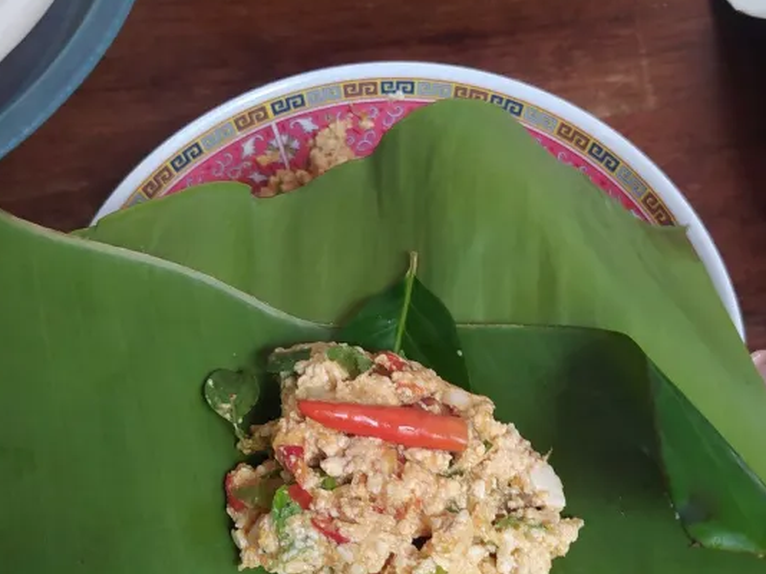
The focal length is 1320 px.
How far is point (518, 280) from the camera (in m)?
0.398
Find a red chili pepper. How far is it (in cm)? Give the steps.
Location: (390, 424)
Endpoints: (299, 408), (466, 436)
Apparent size = sqrt((466 - 299)^2 + (436 - 408)^2) = 169 px
True size: about 4.8 cm
Depth = focal length * true size / apparent size = 1320 * 4.8 / 169 = 37.5 cm
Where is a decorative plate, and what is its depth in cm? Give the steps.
Location: (376, 109)
Endpoints: (169, 138), (686, 201)
Apparent size = sqrt((686 - 169)^2 + (201 - 138)^2) = 521 px
True size: about 18.8 cm
Depth = focal length * true size / apparent size = 1320 * 18.8 / 521 = 47.6 cm
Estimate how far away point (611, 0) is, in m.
0.527
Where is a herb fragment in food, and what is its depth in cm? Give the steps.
Location: (231, 396)
Endpoints: (221, 369), (244, 435)
Apparent size = sqrt((244 - 221)^2 + (435 - 369)^2) = 70 px
True size: about 2.0 cm
Depth = focal length * true size / apparent size = 1320 * 2.0 / 70 = 37.7 cm
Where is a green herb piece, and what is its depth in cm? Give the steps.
Location: (410, 327)
Endpoints: (367, 300), (466, 368)
Apparent size = sqrt((466 - 367)^2 + (368 - 300)^2) = 120 px
True size: about 3.5 cm
Depth = focal length * true size / apparent size = 1320 * 3.5 / 120 = 38.5 cm
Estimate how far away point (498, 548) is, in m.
0.378
